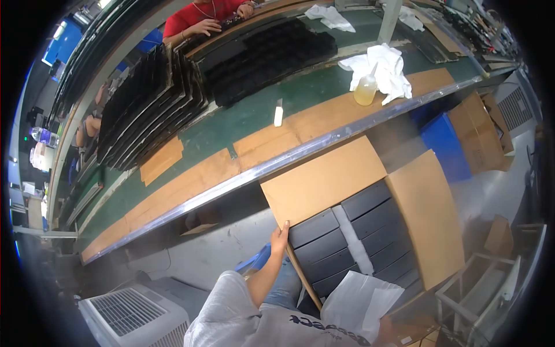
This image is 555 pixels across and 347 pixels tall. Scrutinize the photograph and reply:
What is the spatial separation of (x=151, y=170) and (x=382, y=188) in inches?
35.53

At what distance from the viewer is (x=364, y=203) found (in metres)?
0.54

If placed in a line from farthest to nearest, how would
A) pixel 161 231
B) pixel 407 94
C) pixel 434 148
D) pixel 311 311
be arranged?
pixel 161 231, pixel 434 148, pixel 311 311, pixel 407 94

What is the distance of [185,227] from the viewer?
1284 mm

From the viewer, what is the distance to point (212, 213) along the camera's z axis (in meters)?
1.23

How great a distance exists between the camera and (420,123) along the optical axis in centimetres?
102.0

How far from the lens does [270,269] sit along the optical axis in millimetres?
429

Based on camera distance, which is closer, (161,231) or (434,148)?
(434,148)

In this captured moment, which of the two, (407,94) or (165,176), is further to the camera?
(165,176)

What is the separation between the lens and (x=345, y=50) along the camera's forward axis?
0.53 meters

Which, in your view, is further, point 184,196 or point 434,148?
point 434,148

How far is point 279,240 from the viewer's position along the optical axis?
0.53 metres

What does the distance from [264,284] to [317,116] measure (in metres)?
0.50

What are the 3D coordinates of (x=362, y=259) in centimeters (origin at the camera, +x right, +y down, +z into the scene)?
(28.0, 27.7, 52.2)

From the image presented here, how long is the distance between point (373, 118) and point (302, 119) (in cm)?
23.0

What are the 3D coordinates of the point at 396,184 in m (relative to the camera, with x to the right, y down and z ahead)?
(0.387, 0.017, 0.503)

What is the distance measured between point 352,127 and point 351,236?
1.149ft

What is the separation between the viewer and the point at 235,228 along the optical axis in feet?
4.29

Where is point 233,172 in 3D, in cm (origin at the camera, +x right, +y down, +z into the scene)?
(-14.9, -2.1, 54.2)

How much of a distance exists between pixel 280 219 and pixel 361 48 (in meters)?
0.74

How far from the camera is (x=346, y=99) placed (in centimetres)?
50.7

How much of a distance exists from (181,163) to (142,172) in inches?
10.11

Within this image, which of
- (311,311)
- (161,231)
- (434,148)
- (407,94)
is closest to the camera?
(407,94)
